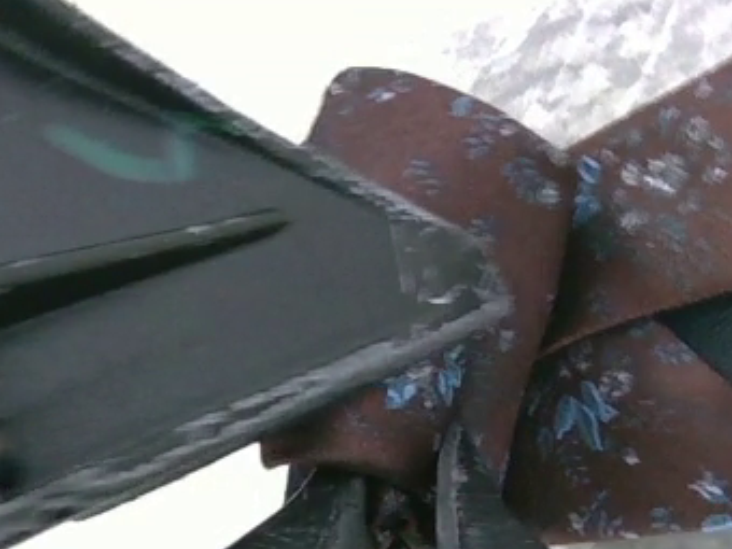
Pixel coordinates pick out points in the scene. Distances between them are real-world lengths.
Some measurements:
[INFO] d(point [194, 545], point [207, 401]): 16.4 centimeters
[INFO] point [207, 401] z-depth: 10.0 centimeters
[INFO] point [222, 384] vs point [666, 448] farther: Point [666, 448]
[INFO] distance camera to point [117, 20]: 33.9 centimeters
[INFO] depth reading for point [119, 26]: 33.8 centimeters
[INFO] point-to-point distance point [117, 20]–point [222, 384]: 27.2 centimeters
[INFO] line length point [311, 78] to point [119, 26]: 12.9 centimeters
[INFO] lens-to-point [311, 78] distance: 24.2 centimeters
